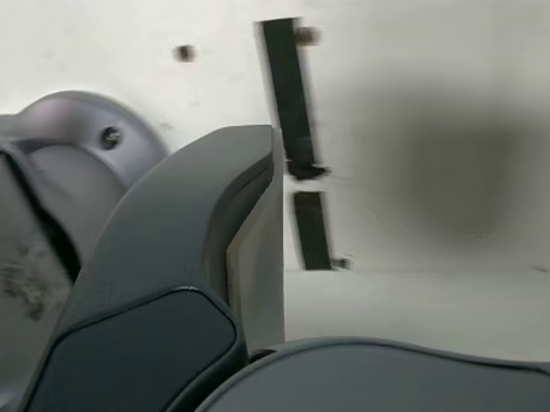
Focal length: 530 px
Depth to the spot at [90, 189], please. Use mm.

268 mm

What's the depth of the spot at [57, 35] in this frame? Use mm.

272 mm

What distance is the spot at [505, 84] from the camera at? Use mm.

238 mm

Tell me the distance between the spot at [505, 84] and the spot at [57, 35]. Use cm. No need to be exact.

22 cm

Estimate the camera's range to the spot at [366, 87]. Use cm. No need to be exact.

25 cm

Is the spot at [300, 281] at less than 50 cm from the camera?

yep

